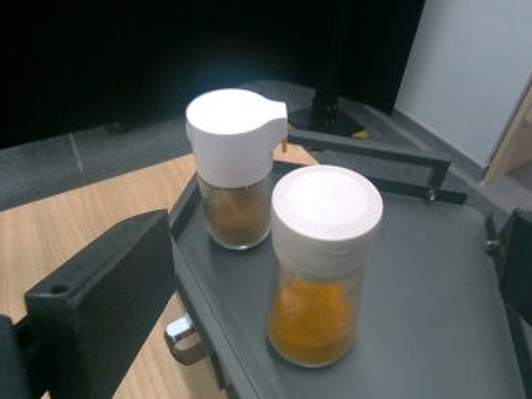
### Would pushing the white lid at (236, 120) to the right, as seen from the camera, move it toward the jar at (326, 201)?
Yes

### To push the white lid away from the jar, which side of the white lid does my hand go on, right or left, from the camera's view?
Right

### Which of the white lid or the jar leaves more empty space between itself and the top of the image?
The jar

